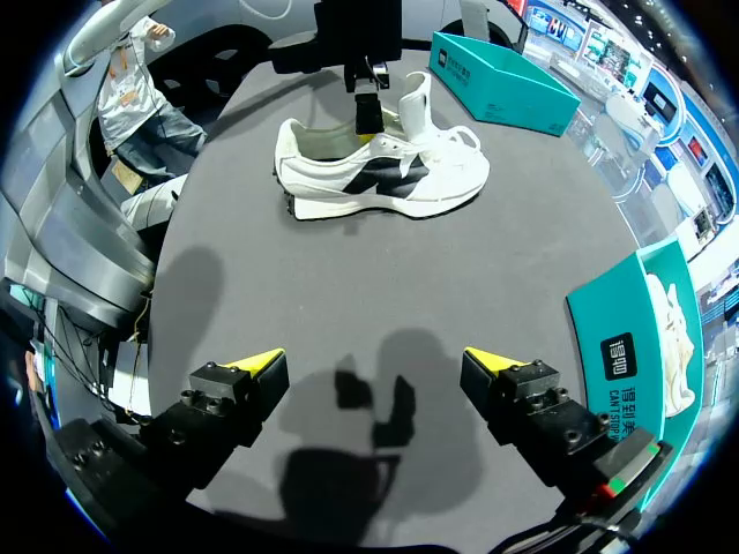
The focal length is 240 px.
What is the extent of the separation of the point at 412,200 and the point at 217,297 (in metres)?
0.280

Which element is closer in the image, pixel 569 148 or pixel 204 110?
pixel 569 148

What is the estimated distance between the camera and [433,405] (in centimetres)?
22.2

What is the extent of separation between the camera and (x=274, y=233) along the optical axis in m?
0.306

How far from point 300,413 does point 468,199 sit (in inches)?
13.22

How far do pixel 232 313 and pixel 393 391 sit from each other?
207 millimetres

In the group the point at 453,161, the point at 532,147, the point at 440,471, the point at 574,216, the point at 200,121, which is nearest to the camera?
the point at 440,471

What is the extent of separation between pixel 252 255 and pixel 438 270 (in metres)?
0.236

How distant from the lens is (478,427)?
0.208 meters

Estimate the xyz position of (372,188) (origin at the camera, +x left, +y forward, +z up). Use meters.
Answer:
(0.003, 0.282, 0.092)

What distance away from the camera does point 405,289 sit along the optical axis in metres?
0.277

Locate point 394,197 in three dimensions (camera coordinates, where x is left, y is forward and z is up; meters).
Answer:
(-0.025, 0.299, 0.085)

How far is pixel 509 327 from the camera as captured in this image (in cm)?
25.8

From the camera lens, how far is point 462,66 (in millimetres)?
409

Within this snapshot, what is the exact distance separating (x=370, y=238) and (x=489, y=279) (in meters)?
0.159

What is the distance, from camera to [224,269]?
282 millimetres

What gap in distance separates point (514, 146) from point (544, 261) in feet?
0.908

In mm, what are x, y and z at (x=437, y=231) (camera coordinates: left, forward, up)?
(-82, 312, 45)

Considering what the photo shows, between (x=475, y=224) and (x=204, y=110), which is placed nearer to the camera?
(x=475, y=224)

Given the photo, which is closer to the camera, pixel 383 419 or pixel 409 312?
pixel 383 419

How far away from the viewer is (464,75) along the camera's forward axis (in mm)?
415

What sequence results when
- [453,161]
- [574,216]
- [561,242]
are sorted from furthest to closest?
[574,216] > [561,242] > [453,161]

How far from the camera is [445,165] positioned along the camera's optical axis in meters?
0.281
